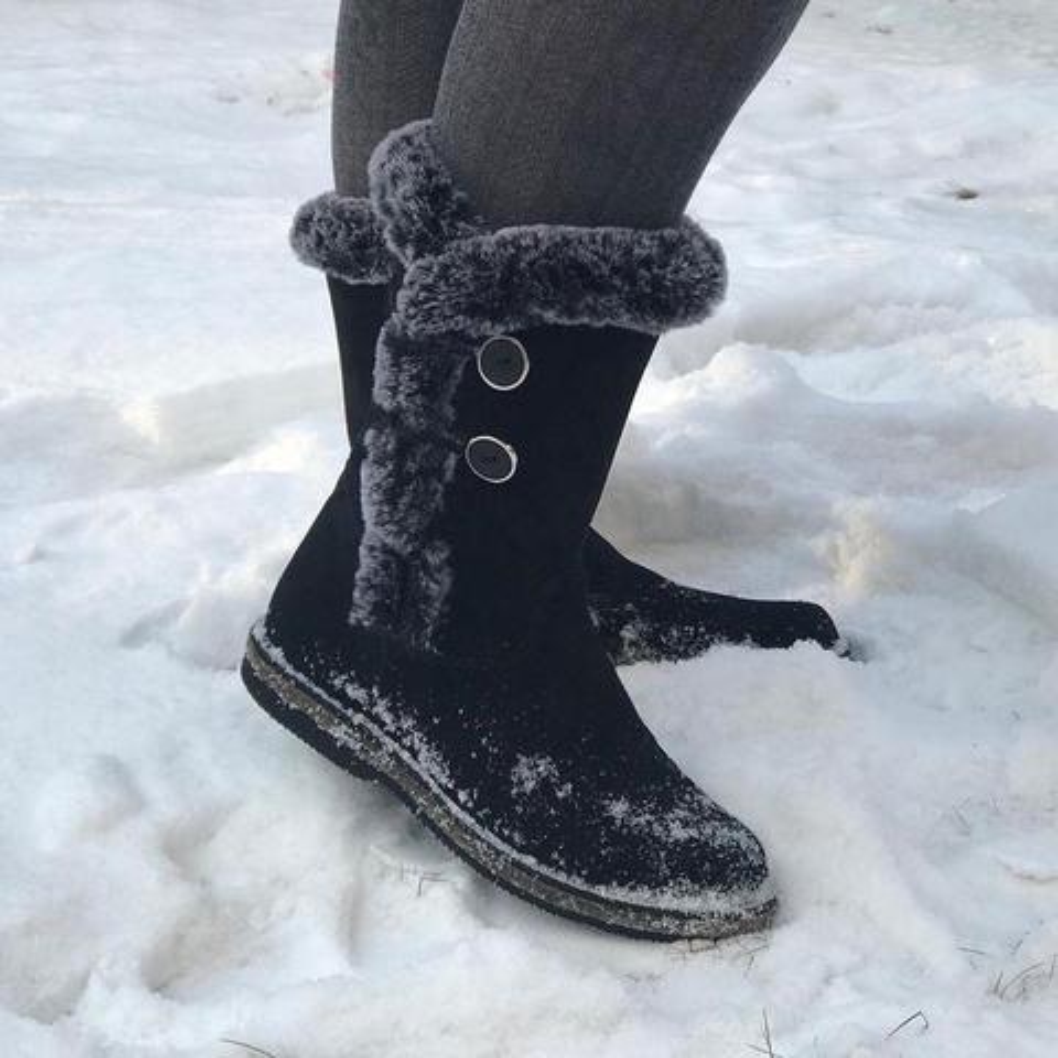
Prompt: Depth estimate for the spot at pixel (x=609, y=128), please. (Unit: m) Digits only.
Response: 0.981

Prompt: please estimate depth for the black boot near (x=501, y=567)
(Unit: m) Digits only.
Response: 1.064

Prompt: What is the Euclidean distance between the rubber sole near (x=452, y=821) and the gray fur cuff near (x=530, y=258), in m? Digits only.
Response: 0.267

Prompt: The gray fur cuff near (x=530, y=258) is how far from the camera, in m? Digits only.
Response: 0.987

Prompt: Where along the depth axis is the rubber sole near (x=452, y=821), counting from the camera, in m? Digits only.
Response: 1.075

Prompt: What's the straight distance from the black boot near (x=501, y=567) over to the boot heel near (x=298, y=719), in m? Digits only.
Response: 0.136

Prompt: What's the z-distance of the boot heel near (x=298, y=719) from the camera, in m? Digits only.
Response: 1.122

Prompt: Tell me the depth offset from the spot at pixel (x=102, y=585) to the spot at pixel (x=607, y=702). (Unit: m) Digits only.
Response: -0.218

